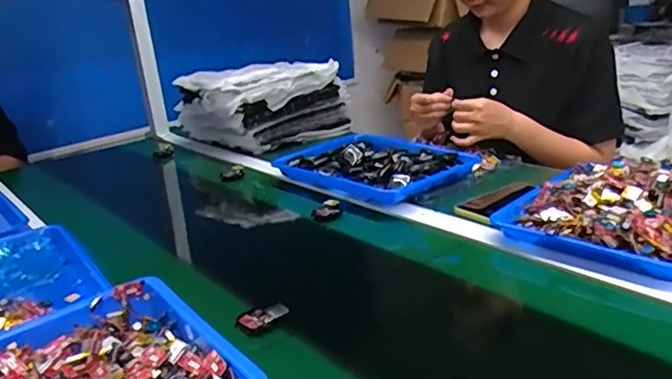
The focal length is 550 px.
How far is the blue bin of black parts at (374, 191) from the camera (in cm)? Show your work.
Opposite edges: (272, 165), (481, 160)
True size: about 37.8 cm
Size in the image = sqrt((481 - 272)^2 + (165 - 160)^2) = 209 px
Distance = focal length * true size / size in the image = 550 * 37.8 / 209 = 99.5 cm
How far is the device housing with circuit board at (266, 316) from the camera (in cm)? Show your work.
Opposite edges: (236, 325), (289, 309)
True size: about 6.1 cm
Size in the image = sqrt((289 - 236)^2 + (325 - 309)^2) = 55 px
Distance = focal length * true size / size in the image = 550 * 6.1 / 55 = 61.0 cm
